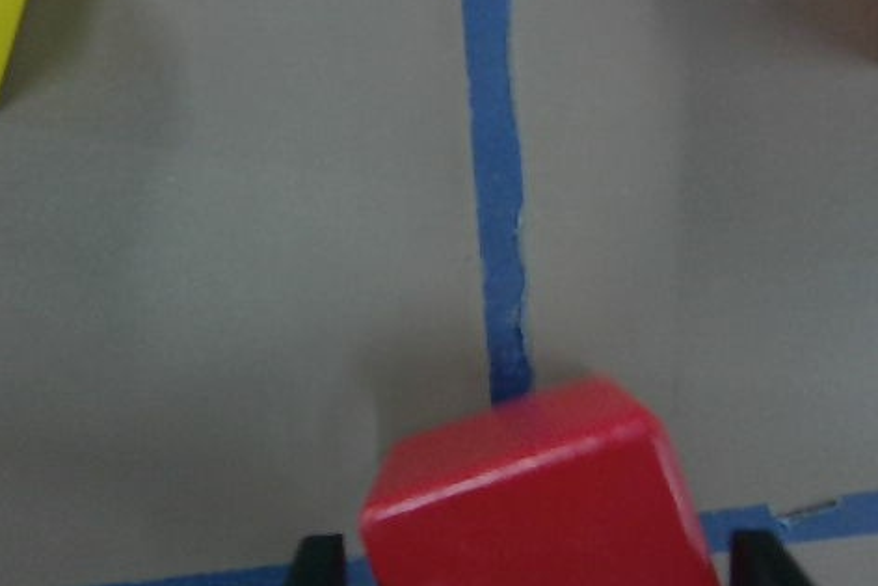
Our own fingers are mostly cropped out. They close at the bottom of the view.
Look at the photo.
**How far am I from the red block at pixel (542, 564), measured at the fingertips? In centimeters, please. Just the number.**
3.0

